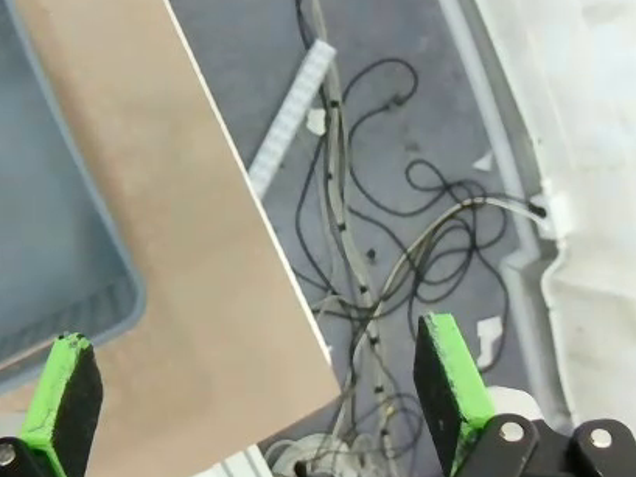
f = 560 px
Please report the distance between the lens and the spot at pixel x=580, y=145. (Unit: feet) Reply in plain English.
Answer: Depth: 4.6 feet.
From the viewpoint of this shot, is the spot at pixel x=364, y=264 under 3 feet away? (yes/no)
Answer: No
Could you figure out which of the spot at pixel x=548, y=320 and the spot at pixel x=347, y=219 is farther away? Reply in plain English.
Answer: The spot at pixel x=548, y=320 is further.
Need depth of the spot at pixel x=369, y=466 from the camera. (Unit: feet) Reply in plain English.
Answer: 5.0 feet from the camera.
